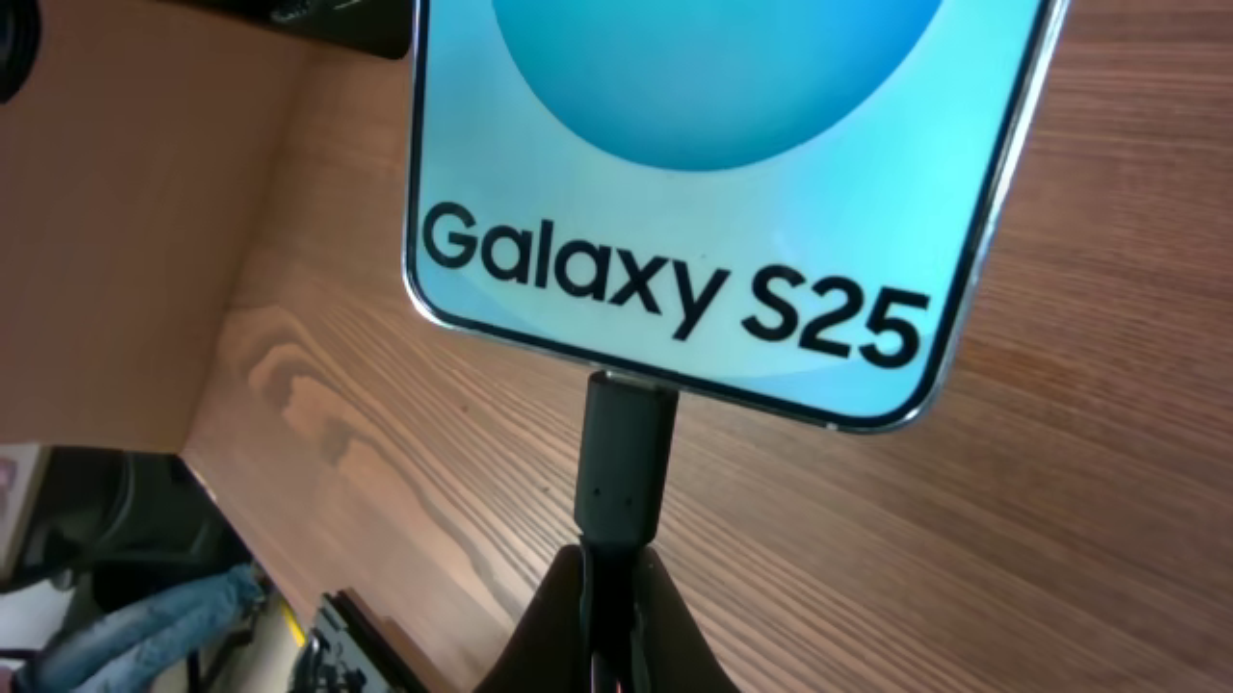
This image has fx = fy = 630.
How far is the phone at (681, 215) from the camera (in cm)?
7.4
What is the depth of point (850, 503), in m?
0.306
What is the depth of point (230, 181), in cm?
71.1
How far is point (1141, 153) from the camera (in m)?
0.262
